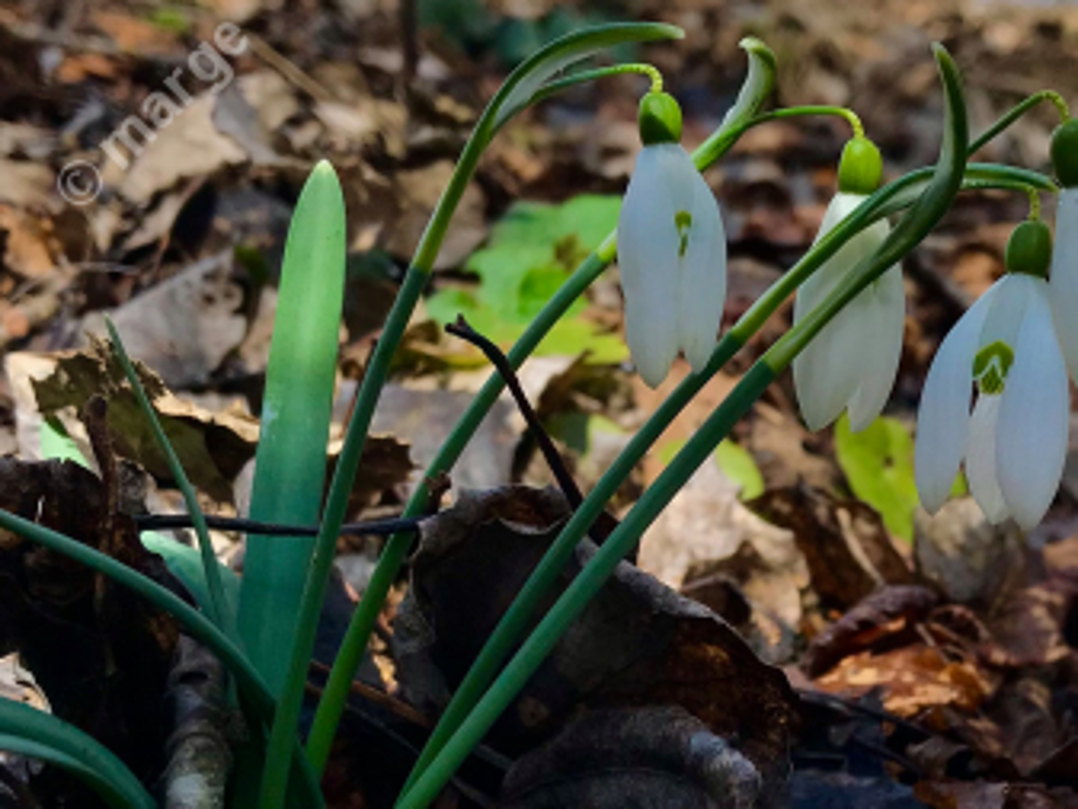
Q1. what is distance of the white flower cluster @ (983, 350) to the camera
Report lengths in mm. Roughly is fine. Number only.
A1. 238

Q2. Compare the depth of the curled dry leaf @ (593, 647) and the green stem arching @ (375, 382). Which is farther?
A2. curled dry leaf

